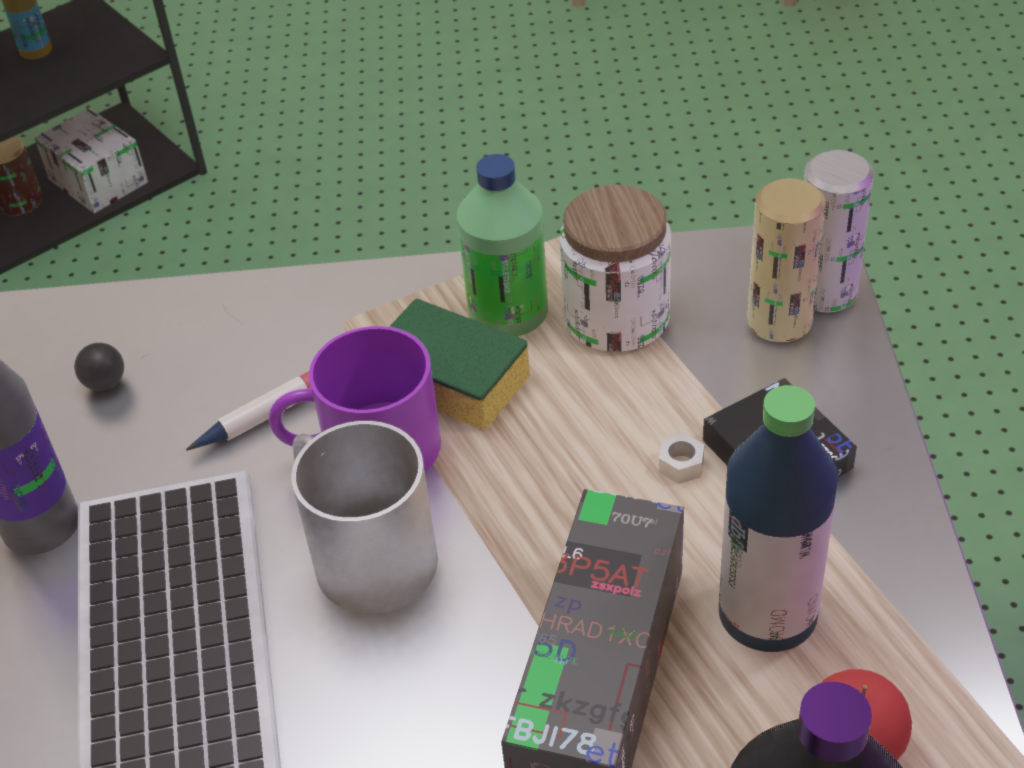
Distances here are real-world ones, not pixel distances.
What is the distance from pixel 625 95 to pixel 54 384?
4.910 ft

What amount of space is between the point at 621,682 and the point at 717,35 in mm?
1922

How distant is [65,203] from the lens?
241.6 centimetres

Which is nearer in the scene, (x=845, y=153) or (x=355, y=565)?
(x=355, y=565)

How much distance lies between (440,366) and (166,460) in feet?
0.749

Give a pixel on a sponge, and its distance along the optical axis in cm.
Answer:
(467,362), 118.2 cm

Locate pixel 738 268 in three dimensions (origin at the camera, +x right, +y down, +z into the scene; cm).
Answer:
(19.6, -10.0, 129.9)

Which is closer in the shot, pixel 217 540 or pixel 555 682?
pixel 555 682

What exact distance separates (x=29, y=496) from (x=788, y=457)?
545 mm

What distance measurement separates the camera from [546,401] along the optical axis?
1203 mm

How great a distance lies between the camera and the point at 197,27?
277.5 cm

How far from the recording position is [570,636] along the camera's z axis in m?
0.955

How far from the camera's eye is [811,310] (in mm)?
1219

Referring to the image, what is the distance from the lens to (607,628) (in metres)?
0.958

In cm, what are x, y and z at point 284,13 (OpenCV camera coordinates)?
(-42.2, -68.7, 279.0)

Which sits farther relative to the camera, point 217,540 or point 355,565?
point 217,540

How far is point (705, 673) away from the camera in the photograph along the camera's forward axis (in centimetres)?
101.8

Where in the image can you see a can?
[841,225]

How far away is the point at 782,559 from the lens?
0.952 metres
